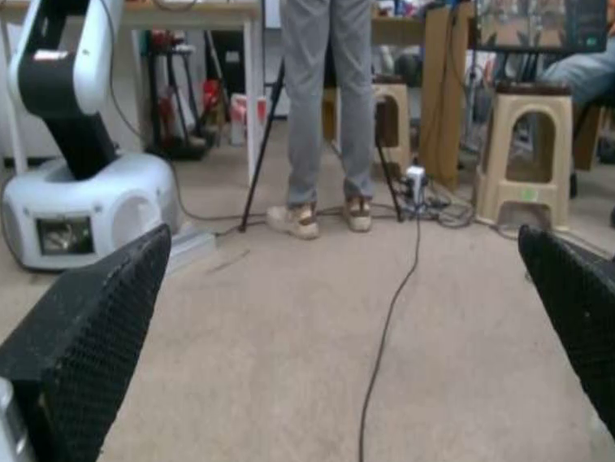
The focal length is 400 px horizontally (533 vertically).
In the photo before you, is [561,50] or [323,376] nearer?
[323,376]

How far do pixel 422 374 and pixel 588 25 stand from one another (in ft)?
4.640

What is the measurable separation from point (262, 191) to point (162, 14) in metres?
0.669

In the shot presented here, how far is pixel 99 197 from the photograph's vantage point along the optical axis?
110.2 centimetres

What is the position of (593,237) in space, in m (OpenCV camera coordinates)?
(1.054, 0.019, 1.441)

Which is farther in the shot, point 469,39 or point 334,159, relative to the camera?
point 334,159

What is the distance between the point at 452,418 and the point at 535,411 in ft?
0.527

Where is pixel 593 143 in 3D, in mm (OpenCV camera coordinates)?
(1514, -347, 2071)

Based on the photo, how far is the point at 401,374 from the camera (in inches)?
32.67

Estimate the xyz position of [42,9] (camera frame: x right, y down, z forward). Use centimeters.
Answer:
(-74.1, -46.5, 110.5)

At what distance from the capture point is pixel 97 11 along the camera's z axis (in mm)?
1133

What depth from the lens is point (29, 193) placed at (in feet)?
3.567

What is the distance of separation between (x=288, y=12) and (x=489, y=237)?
0.906m

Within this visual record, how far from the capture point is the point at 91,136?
44.87 inches

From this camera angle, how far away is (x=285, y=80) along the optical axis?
1.341 m

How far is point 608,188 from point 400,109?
3.525 ft

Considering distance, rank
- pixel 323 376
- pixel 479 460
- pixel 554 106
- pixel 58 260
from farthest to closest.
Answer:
pixel 554 106 → pixel 58 260 → pixel 323 376 → pixel 479 460

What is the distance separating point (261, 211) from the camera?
63.49 inches

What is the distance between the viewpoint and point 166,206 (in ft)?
4.105

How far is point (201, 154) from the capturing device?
2.254m

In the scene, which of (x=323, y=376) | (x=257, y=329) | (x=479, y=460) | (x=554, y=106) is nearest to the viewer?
(x=479, y=460)

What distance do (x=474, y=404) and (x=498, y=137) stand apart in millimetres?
987

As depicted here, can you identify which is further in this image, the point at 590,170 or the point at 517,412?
the point at 590,170
